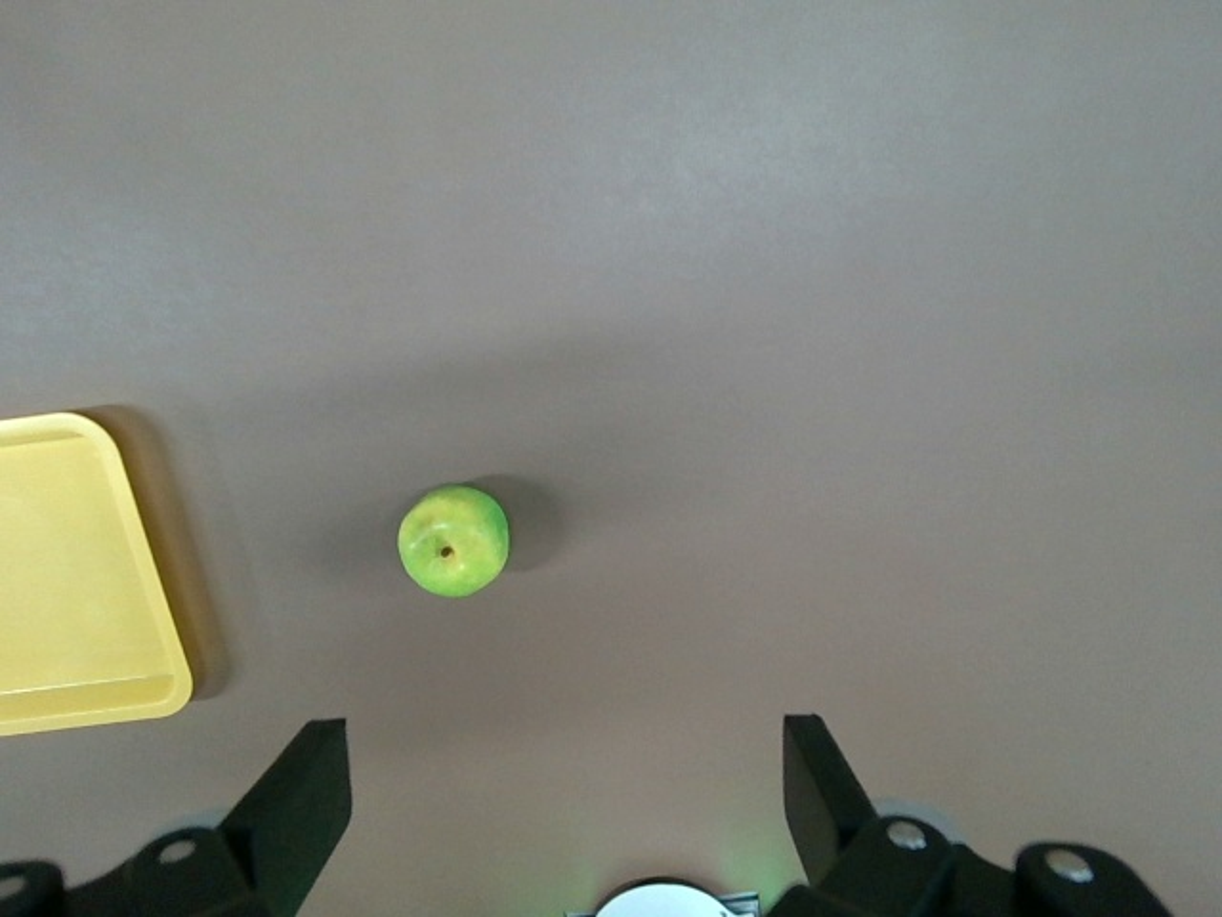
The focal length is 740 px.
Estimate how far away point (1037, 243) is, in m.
0.527
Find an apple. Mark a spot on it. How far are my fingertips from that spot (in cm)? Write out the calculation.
Where the fingertips would meet: at (566, 730), depth ~ 16.4 cm
Apple: at (453, 543), depth ~ 52.4 cm
Forward = object depth - fingertip depth = 52.4 - 16.4 = 36.0 cm
Right of the fingertips ~ -10.4 cm
Down from the fingertips ~ -0.2 cm
Total distance = sqrt(forward**2 + right**2 + down**2) = sqrt(36.0**2 + (-10.4)**2 + (-0.2)**2) = 37.5 cm
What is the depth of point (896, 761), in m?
0.649
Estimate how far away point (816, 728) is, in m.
0.138
